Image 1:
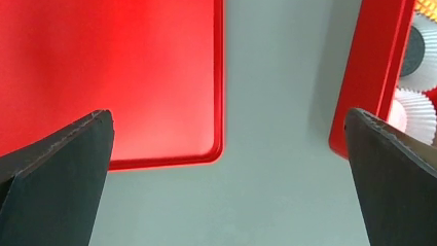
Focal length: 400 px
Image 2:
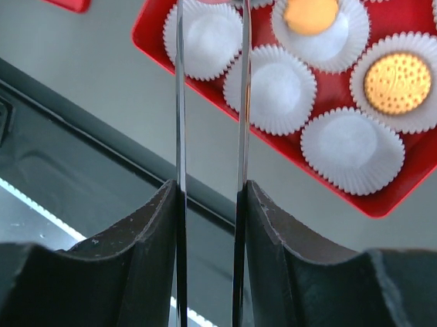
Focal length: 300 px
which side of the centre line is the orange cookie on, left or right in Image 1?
right

